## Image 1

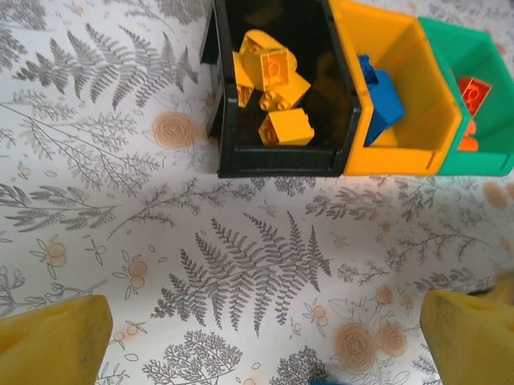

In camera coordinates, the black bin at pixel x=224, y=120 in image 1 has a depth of 0.23 m.
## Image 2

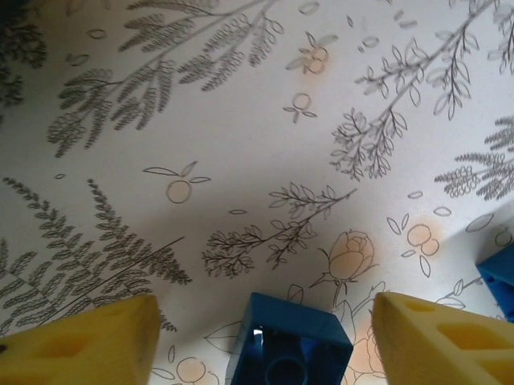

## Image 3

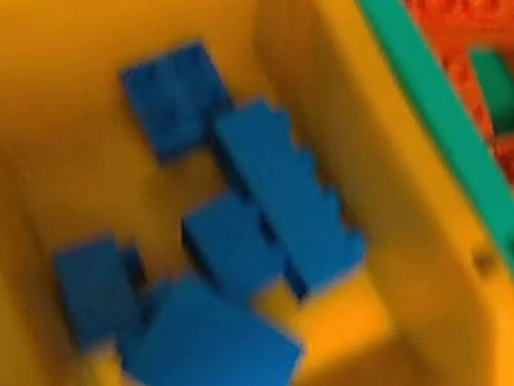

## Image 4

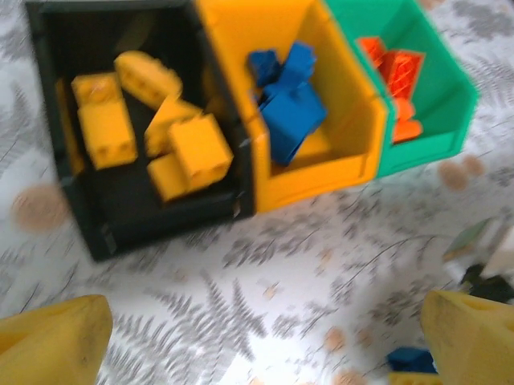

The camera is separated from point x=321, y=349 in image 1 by 0.26 m.
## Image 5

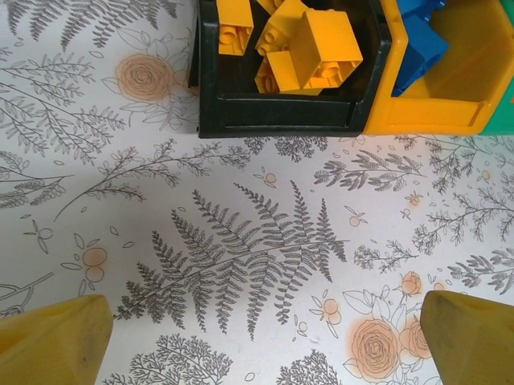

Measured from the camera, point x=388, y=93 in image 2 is 0.11 m away.
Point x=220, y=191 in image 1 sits 0.28 m from the camera.
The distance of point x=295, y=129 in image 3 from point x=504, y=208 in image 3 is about 0.10 m.
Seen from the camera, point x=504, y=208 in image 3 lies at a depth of 0.18 m.
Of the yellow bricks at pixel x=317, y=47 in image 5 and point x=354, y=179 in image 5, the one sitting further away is point x=354, y=179 in image 5.
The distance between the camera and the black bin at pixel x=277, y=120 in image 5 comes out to 0.21 m.
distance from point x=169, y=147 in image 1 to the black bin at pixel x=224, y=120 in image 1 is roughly 0.08 m
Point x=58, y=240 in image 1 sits 0.23 m from the camera.
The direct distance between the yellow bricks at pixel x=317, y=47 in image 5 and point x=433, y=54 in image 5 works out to 0.10 m.
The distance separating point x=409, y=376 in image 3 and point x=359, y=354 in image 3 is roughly 0.02 m.
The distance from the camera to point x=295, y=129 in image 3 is 0.26 m.
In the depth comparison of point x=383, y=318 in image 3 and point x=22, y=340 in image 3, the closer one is point x=22, y=340 in image 3.
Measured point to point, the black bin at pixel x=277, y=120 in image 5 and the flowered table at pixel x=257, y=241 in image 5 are 0.08 m apart.
